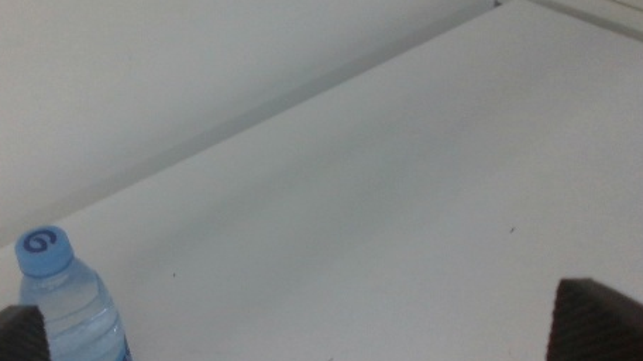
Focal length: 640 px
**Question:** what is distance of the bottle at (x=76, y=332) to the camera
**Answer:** 401 mm

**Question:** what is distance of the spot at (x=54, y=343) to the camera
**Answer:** 394 mm

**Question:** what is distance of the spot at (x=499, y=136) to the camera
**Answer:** 702 mm

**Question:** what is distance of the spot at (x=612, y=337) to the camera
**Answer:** 105 mm

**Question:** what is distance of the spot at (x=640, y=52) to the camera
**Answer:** 828 mm

